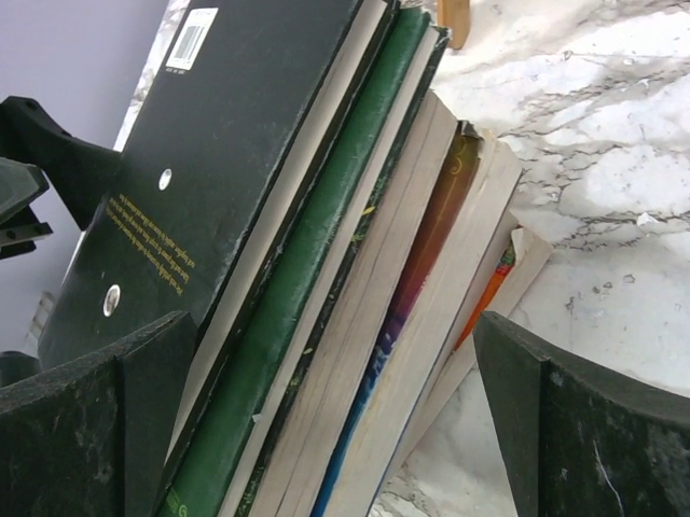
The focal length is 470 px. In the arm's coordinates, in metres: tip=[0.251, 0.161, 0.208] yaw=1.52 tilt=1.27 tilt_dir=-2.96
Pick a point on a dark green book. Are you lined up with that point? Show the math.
Dark green book: at (370, 212)
Where the gripper would land if it went straight down: (519, 367)
Offset right in the image ~ 0.011 m (measured parallel to the ground, though from here the point appears left of the landing spot)
Offset up in the image ~ 0.037 m
Image right, in the arm's axes = (cos(yaw), sin(yaw)) = (cos(1.52), sin(1.52)) = (0.051, 0.999)
Image up, in the arm's axes = (-sin(yaw), cos(yaw)) = (-0.999, 0.051)
Move = offset right * image right + offset up * image up = 0.011 * (0.051, 0.999) + 0.037 * (-0.999, 0.051) = (-0.036, 0.013) m
New position = tip + move = (0.251, 0.161) + (-0.036, 0.013) = (0.215, 0.174) m
Length of the move = sqrt((-0.036)**2 + 0.013**2) = 0.038 m
Lined up (within 0.02 m)? 0.038 >= 0.02, so no
